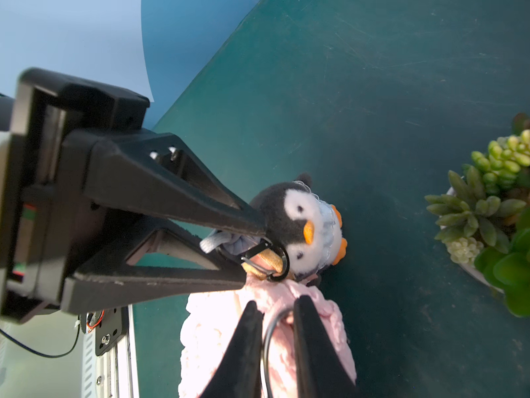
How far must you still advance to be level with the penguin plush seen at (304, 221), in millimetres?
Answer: Roughly 65 mm
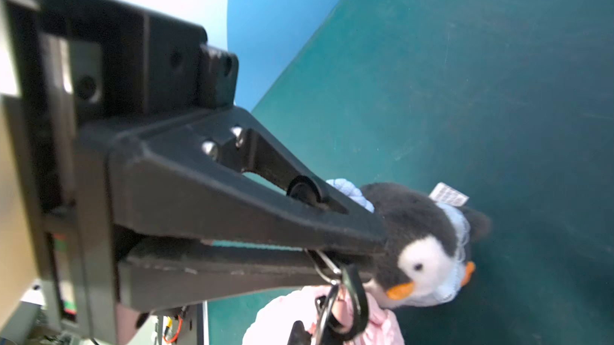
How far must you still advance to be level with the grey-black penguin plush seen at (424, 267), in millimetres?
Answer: Roughly 30 mm
